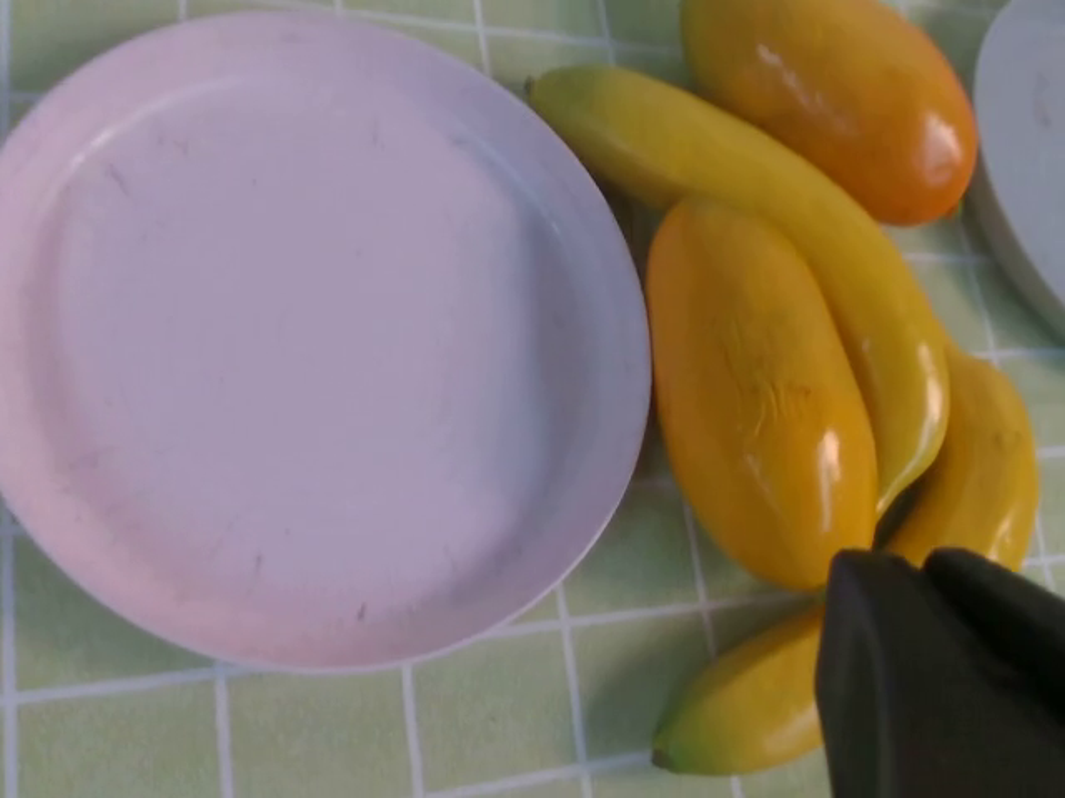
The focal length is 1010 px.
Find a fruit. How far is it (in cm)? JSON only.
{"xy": [767, 436], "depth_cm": 27.1}
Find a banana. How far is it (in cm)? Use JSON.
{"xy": [644, 133], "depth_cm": 31.4}
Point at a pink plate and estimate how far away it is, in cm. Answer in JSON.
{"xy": [326, 364], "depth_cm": 28.7}
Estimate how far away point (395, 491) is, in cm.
28.4
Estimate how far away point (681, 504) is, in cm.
31.9
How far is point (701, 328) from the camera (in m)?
0.29
